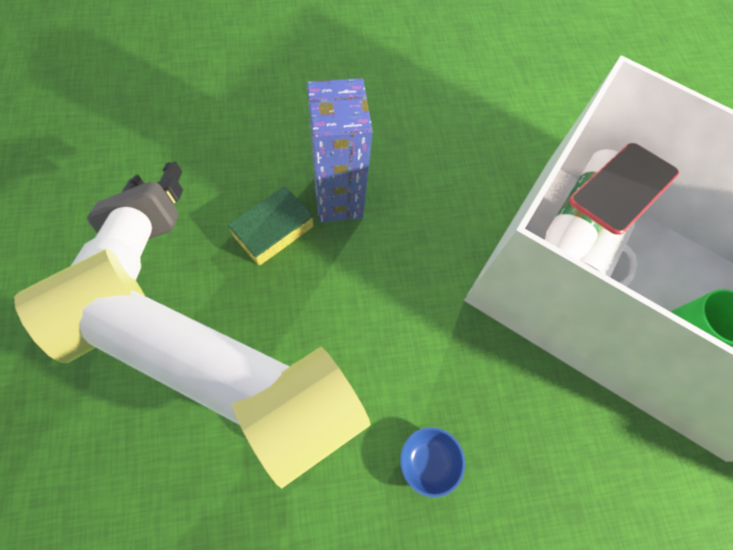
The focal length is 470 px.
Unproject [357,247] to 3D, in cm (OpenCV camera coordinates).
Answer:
(-1.3, -4.2, 71.5)

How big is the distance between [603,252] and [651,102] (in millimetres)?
201

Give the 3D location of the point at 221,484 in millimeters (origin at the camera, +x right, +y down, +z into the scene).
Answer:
(-178, 257, 581)

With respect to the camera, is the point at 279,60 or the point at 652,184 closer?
the point at 652,184

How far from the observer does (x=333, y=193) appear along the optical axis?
65.6cm

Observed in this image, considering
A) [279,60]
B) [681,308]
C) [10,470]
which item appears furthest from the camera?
[279,60]

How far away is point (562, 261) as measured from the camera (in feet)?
1.600

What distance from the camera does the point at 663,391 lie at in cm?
57.7

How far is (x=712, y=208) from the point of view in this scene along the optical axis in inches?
26.92

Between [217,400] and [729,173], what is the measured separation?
0.692m

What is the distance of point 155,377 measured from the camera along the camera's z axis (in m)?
0.382

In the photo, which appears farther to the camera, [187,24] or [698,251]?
[187,24]

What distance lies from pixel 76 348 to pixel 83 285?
0.056 m

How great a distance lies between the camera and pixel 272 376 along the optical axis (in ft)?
1.170

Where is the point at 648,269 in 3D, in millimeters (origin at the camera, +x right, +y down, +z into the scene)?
(432, -8, 725)

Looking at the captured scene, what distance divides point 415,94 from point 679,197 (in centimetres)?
44.9

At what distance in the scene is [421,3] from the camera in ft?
3.029

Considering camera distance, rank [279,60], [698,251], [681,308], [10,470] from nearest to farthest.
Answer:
[10,470]
[681,308]
[698,251]
[279,60]

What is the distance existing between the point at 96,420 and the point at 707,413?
0.748 metres

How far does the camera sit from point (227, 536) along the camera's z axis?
56.0 centimetres

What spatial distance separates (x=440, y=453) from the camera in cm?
60.6

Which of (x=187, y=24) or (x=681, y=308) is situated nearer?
(x=681, y=308)

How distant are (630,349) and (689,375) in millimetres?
61
